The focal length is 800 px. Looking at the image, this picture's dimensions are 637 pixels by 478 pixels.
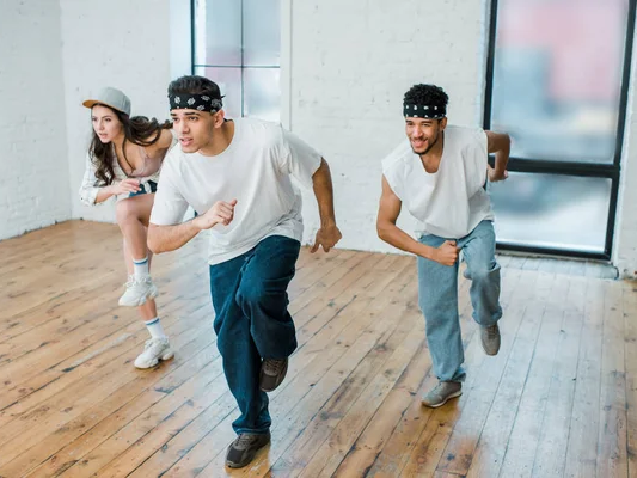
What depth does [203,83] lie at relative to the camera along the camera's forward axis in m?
2.89

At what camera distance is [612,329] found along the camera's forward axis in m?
4.56

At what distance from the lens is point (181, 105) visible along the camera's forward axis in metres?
2.88

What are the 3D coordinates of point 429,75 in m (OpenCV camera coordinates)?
(0.80, -1.18, 5.79)

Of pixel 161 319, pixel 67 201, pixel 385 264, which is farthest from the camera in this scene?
pixel 67 201

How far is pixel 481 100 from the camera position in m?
5.83

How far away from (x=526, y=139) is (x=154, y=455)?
13.2ft

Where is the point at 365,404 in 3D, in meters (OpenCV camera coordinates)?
(0.21, 0.73, 3.55)

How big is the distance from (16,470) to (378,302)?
254cm

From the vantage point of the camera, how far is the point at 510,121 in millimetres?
6049

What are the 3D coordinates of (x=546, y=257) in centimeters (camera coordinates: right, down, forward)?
(173, 14, 608)

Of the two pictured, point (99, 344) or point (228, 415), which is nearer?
point (228, 415)

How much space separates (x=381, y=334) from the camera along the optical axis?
443cm

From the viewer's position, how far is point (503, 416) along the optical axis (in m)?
3.44

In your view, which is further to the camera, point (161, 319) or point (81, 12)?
point (81, 12)

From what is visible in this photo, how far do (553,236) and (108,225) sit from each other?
12.2 ft

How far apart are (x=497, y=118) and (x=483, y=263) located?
3.06m

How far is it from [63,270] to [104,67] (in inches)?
79.9

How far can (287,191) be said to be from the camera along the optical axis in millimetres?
3054

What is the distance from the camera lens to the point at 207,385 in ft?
12.2

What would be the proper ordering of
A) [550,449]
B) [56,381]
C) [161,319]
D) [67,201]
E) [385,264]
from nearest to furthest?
1. [550,449]
2. [56,381]
3. [161,319]
4. [385,264]
5. [67,201]

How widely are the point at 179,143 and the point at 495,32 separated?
3697mm

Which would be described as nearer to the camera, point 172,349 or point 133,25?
point 172,349
